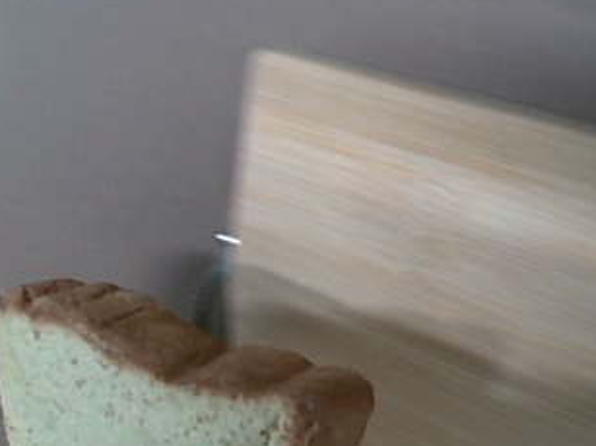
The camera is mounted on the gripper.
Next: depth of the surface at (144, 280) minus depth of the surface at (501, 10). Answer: 0.104 m farther.
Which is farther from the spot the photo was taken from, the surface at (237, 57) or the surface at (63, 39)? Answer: The surface at (63, 39) is the more distant one.
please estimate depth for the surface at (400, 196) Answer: Its depth is about 0.211 m.
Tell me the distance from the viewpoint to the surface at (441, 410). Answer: It's roughly 0.217 m from the lens.
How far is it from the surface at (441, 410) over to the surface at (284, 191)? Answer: About 0.081 m.
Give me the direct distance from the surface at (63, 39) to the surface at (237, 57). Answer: They're about 0.088 m apart.
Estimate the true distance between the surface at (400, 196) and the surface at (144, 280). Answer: They're about 0.129 m apart.
